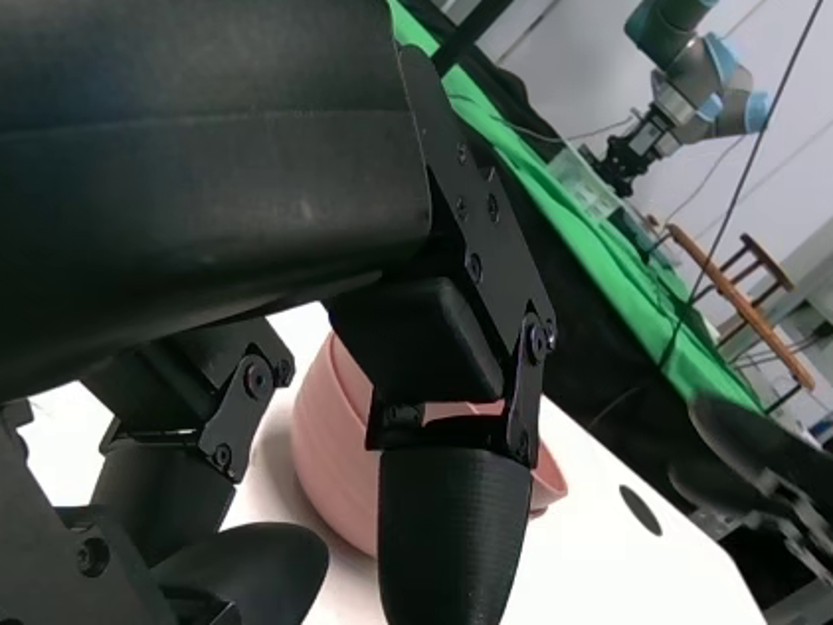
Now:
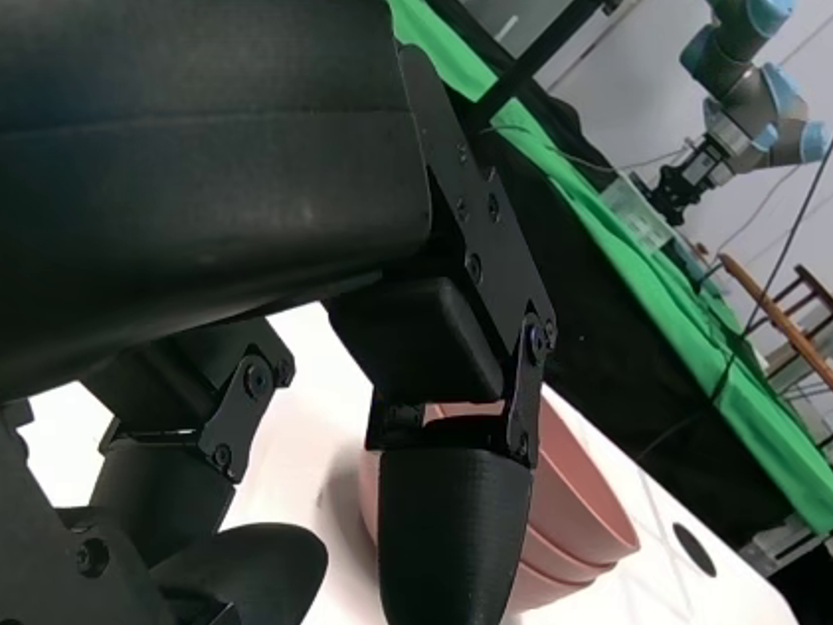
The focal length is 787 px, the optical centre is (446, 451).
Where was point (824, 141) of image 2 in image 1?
[765, 110]
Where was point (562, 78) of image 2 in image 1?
[512, 49]
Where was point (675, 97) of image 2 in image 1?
[621, 68]
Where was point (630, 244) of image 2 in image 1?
[577, 214]
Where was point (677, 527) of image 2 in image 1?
[623, 488]
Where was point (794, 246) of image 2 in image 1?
[736, 214]
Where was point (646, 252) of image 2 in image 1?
[593, 222]
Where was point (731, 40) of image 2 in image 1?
[673, 9]
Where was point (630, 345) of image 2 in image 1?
[578, 313]
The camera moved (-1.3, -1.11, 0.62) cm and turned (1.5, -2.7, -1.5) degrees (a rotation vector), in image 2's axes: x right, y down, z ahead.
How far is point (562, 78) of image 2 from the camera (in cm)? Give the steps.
Same point in image 1: (512, 49)
Lens distortion: small
Without the rotation = (512, 49) rotated by (-1.5, 2.7, 1.5) degrees = (559, 75)
Disparity in x = 559 - 562 = -3 px, too small to triangulate
Estimated depth ≈ 181.9 cm
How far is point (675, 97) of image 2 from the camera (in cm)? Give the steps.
Same point in image 1: (621, 68)
Lens distortion: small
Without the rotation = (621, 68) rotated by (-1.5, 2.7, 1.5) degrees = (668, 94)
Disparity in x = 668 - 675 = -7 px, too small to triangulate
Estimated depth ≈ 181.3 cm
